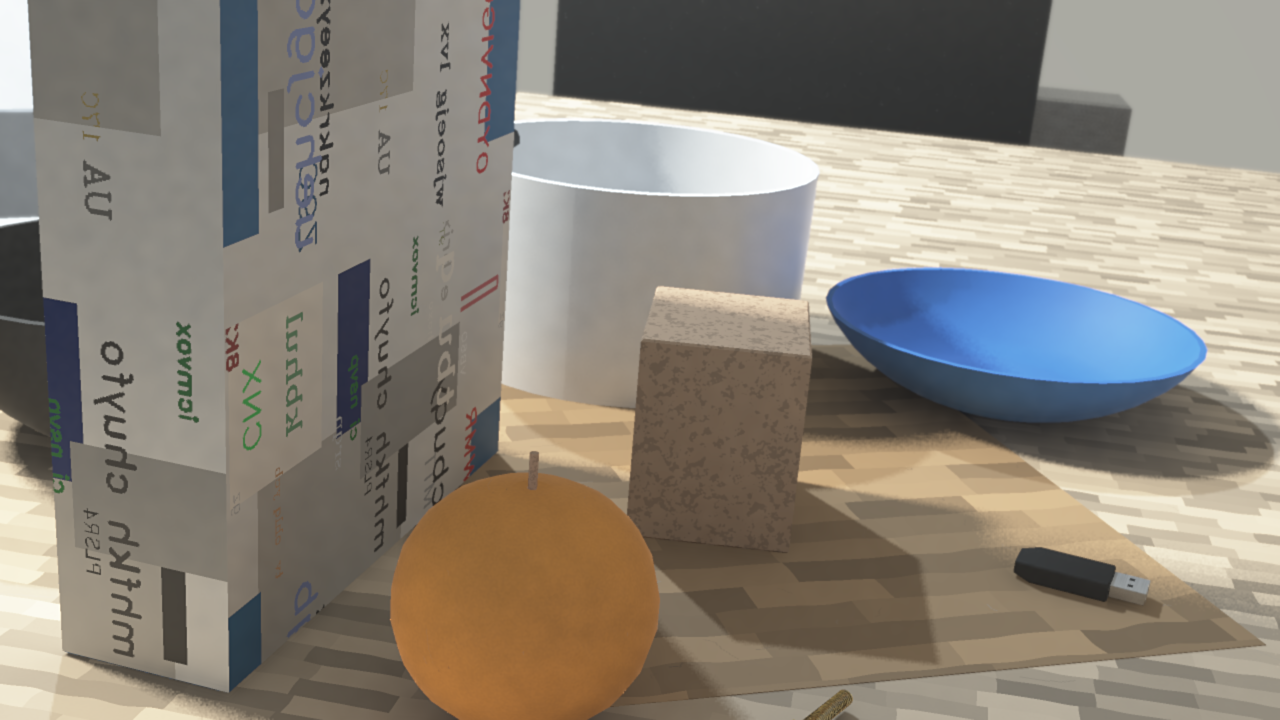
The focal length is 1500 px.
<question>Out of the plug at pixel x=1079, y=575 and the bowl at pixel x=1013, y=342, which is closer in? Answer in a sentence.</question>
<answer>The plug is nearer the lens.</answer>
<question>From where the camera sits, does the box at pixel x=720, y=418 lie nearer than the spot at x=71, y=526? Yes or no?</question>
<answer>no</answer>
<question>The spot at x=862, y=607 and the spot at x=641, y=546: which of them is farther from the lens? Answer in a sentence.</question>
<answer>That would be the spot at x=862, y=607.</answer>
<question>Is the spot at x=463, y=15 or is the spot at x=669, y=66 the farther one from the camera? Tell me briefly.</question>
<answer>Looks like the spot at x=669, y=66.</answer>
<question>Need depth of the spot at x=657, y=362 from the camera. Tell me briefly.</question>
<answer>Somewhere near 51 cm.</answer>
